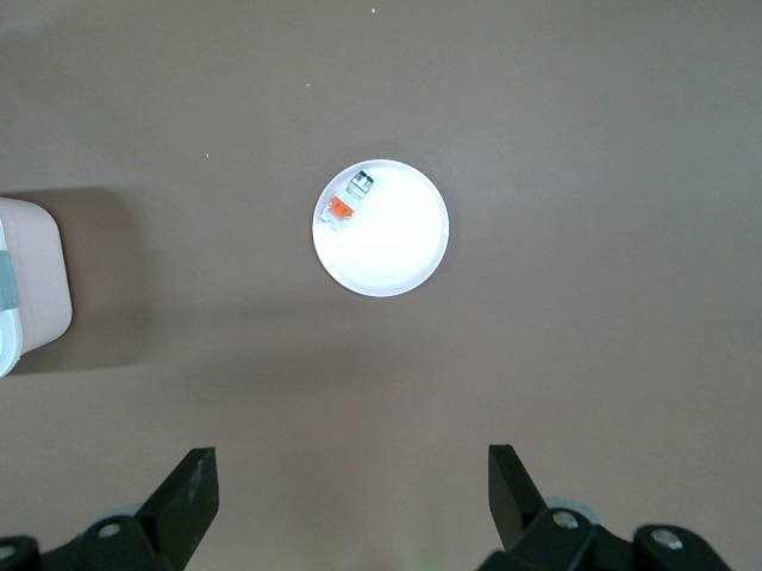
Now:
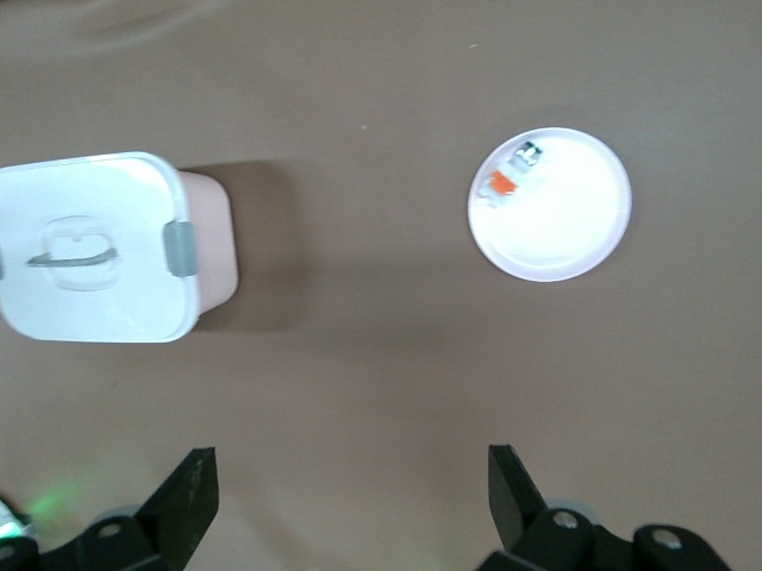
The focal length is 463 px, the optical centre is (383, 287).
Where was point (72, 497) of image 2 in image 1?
out of view
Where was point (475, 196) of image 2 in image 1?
[318, 221]
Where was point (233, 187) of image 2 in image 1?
[63, 214]
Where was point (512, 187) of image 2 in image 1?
[350, 212]
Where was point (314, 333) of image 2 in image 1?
[163, 364]
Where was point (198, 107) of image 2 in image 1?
[15, 128]
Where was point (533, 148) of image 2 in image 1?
[366, 177]
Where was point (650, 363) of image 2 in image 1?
[477, 362]
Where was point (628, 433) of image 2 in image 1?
[465, 426]
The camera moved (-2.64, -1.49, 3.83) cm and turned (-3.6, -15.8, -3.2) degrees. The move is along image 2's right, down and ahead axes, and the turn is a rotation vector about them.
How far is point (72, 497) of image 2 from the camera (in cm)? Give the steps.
Same point in image 1: out of view, so can't triangulate
Depth by eye ≈ 91.2 cm
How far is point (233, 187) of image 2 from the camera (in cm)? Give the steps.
Same point in image 1: (63, 214)
Lens distortion: small
With the camera's turn undone = (63, 214) rotated by (3.6, 15.8, 3.2) degrees = (227, 183)
Shift in x = 227 - 233 = -6 px, too small to triangulate
Depth by eye ≈ 68.6 cm
